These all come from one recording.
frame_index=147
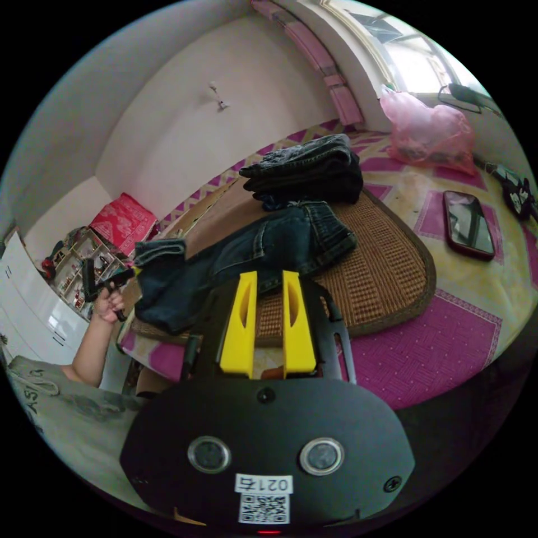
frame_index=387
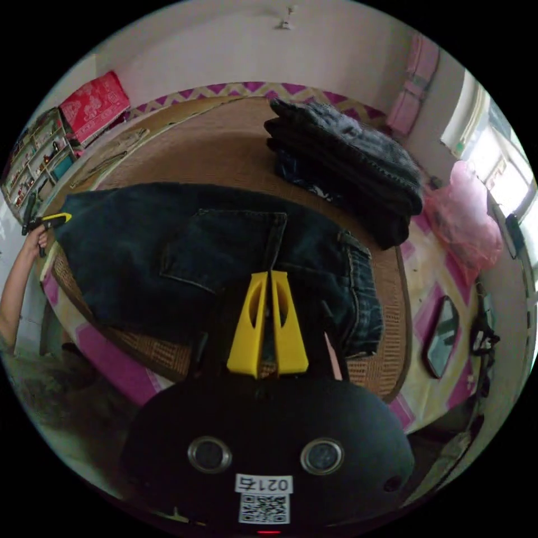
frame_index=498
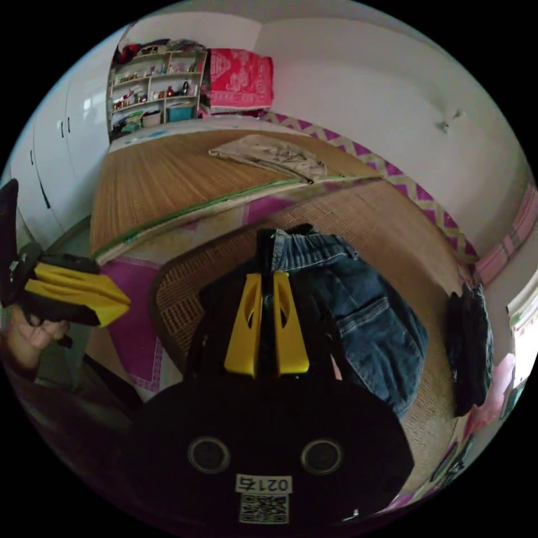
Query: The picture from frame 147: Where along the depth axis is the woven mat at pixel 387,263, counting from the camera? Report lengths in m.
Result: 0.21m
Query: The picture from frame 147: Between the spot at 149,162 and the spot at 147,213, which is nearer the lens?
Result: the spot at 149,162
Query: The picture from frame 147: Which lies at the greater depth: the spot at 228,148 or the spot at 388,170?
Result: the spot at 228,148
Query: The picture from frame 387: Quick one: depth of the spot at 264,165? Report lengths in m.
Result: 0.36m
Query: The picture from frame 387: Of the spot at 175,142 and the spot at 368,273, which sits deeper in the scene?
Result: the spot at 175,142
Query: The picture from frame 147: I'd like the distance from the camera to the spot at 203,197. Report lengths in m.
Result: 2.08m
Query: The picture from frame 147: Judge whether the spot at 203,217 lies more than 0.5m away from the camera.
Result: yes
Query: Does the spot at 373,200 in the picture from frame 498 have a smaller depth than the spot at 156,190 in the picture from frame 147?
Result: yes
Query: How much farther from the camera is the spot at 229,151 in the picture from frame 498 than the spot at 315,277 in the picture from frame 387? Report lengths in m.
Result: 0.33m
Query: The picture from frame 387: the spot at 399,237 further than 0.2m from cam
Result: yes
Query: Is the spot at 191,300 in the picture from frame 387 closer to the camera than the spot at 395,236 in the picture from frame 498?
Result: yes
